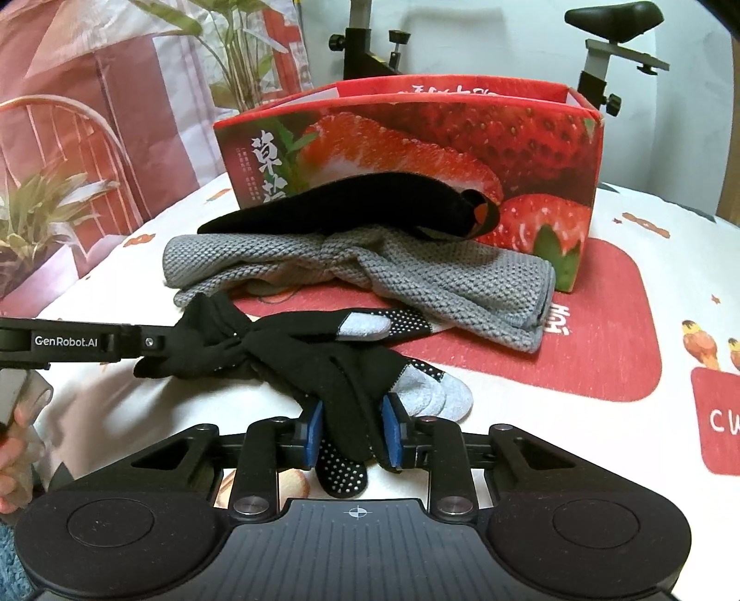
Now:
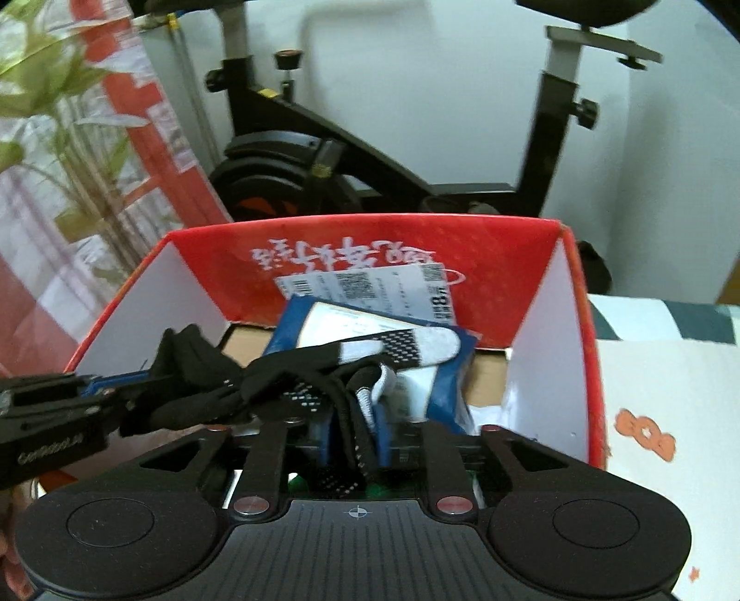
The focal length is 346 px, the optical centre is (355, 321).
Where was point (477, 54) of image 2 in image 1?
[538, 64]
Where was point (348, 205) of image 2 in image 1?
hidden
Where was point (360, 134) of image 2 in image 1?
hidden
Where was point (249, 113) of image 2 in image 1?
[360, 71]
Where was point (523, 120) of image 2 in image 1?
hidden
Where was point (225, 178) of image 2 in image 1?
hidden
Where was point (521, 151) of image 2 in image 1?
hidden
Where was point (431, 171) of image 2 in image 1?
hidden
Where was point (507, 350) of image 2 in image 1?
hidden
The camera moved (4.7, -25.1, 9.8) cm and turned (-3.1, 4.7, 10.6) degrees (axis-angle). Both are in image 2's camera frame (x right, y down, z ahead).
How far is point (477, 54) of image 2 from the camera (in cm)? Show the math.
Match in image 1: (538, 64)
Lens distortion: too large to triangulate
Depth by eye: about 56.7 cm
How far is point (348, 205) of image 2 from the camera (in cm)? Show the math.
Match in image 1: hidden, so can't triangulate
Depth by eye: about 68.9 cm
